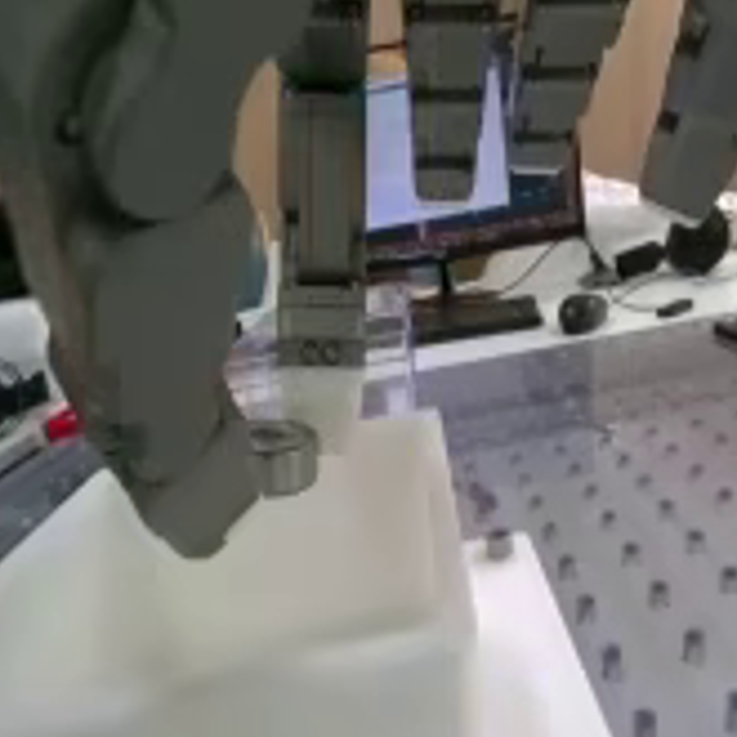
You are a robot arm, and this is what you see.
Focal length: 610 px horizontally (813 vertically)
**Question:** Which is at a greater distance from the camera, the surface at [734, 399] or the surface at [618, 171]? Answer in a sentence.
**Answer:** The surface at [618, 171], it's more distant.

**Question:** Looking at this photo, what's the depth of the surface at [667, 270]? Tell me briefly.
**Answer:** Depth: 113.0 cm.

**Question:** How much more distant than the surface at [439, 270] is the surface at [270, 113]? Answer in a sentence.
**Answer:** It's 152.6 cm farther away.

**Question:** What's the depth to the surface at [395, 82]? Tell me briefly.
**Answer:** Depth: 113.4 cm.

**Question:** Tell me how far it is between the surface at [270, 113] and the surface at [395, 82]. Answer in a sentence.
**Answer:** The distance is about 170.8 cm.

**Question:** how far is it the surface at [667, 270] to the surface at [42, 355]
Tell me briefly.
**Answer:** Close to 111.7 cm.

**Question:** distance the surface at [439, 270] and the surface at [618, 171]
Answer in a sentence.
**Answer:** I'd say 169.9 cm.

